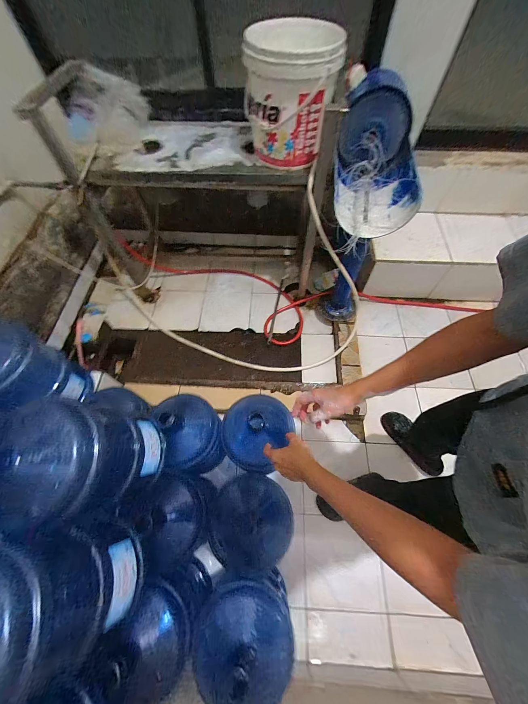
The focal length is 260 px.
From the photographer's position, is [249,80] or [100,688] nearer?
[100,688]

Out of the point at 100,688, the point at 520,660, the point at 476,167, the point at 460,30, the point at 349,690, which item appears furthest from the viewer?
the point at 476,167

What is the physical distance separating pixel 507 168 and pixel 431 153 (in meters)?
0.459

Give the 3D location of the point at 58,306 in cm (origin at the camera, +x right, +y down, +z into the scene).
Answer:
(-110.2, -24.1, 139.1)

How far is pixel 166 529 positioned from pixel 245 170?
1226 mm

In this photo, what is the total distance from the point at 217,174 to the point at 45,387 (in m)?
0.989

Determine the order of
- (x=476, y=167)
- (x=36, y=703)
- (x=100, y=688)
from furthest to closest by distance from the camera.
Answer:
1. (x=476, y=167)
2. (x=100, y=688)
3. (x=36, y=703)

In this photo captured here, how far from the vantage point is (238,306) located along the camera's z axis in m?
1.638

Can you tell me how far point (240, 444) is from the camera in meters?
0.927

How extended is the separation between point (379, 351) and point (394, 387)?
39.31 inches

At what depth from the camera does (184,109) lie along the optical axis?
110.8 cm

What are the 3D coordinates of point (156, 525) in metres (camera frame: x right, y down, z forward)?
(-0.299, 0.485, 0.724)

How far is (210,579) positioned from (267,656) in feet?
0.702

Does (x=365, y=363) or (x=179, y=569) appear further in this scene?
(x=365, y=363)

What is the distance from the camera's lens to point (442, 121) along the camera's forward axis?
1253 mm

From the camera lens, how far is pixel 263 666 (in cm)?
60.8

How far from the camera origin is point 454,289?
59.40 inches

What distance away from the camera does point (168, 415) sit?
865mm

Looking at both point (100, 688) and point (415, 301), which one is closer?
point (100, 688)

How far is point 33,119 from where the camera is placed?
0.818 m

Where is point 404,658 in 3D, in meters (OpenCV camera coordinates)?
(0.470, 1.028, 0.873)

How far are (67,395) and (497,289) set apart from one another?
2152 mm

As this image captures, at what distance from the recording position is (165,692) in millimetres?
641
